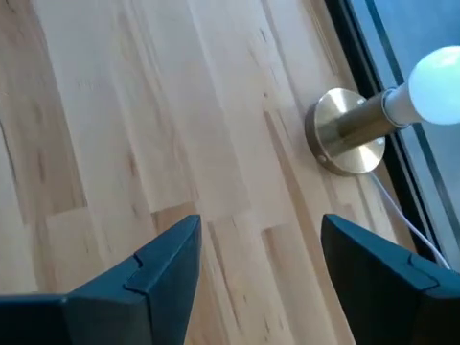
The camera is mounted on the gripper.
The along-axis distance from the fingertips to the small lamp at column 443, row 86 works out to 143 mm.
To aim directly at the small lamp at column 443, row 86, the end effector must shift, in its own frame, up.
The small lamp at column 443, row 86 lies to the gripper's right.
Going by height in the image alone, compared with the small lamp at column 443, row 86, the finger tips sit lower.
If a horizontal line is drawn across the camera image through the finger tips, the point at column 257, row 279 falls below it.
